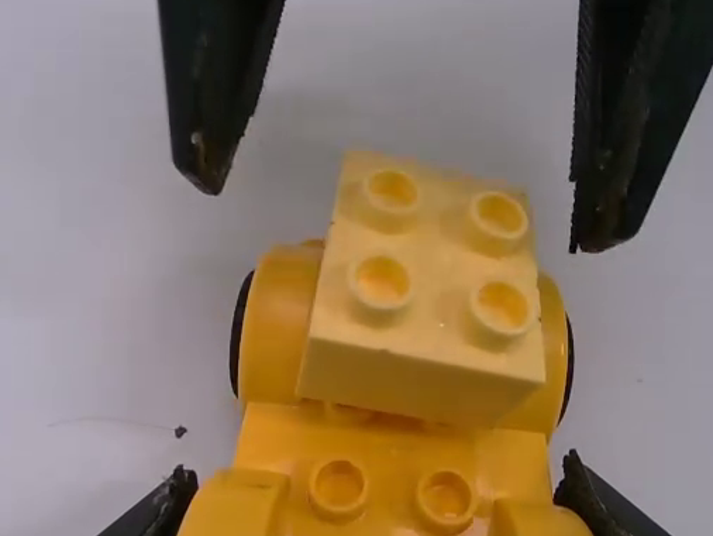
Measured left/right from the fingertips, the pale yellow block sits eight millimetres right.
In the gripper's frame, the pale yellow block sits relative to its pointing line, up or down, at thirty-nine millimetres up.
